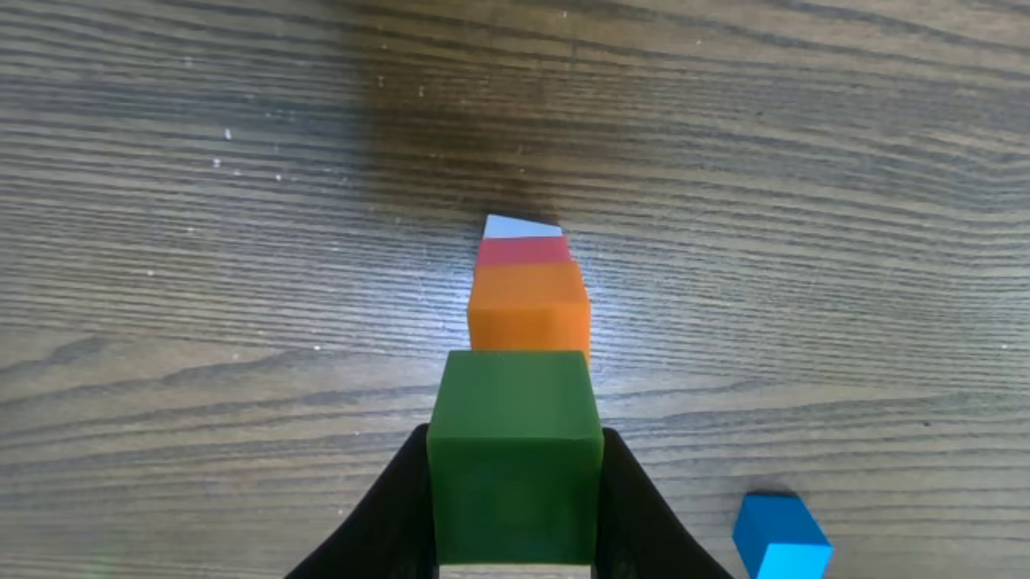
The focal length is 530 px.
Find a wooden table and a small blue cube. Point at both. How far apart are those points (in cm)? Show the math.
Wooden table: at (193, 192), depth ≈ 17.9 cm
Small blue cube: at (781, 533), depth ≈ 21.0 cm
Difference across the image ≈ 25.3 cm
Depth difference = 21.0 − 17.9 = 3.1 cm
Total distance = √(difference across the image² + depth difference²) = √(25.3² + 3.1²) = 25.5 cm
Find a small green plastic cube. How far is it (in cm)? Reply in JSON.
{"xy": [515, 443], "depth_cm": 8.0}
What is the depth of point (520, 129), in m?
0.170
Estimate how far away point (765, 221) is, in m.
0.181
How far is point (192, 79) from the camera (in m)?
0.165
